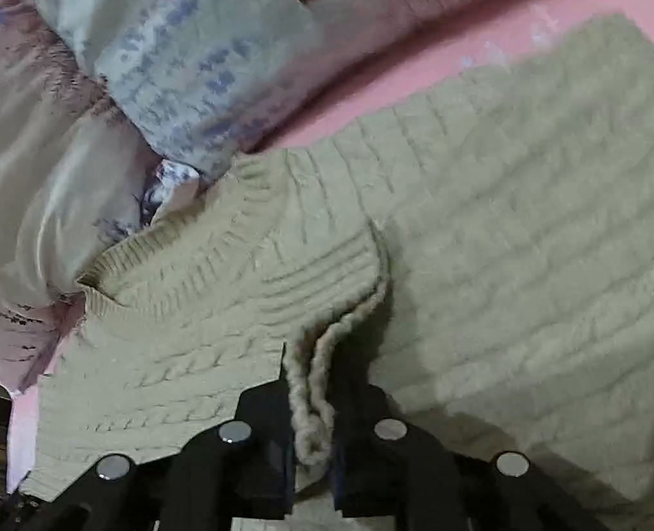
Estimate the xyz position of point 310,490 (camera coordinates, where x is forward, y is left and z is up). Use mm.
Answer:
(115, 5, -73)

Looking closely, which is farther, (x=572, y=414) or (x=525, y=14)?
(x=525, y=14)

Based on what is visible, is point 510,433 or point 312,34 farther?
point 312,34

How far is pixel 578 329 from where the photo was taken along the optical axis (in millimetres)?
82

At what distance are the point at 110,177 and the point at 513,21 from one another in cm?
26.1

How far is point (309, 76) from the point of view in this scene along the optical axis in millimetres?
176

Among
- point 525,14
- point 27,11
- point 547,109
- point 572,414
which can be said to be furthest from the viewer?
point 27,11

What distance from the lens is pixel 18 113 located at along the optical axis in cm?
19.3

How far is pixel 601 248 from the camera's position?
82 millimetres

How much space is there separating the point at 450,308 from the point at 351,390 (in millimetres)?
36

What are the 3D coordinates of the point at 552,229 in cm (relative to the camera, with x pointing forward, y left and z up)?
(9.3, -6.0, 0.9)

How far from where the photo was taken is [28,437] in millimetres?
391

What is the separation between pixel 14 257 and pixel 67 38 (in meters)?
0.179

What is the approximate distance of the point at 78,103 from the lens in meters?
0.217

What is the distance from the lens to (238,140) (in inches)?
8.16

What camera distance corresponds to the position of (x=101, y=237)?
0.253 m

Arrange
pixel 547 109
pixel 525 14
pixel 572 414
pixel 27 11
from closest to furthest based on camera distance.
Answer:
1. pixel 572 414
2. pixel 547 109
3. pixel 525 14
4. pixel 27 11

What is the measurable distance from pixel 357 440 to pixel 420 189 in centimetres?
8.6

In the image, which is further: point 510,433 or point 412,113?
point 412,113

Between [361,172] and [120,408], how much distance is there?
0.191 meters

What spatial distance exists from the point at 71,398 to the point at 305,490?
261 millimetres

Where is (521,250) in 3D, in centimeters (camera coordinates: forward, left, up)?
(9.8, -5.2, 0.4)

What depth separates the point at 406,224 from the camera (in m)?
0.129
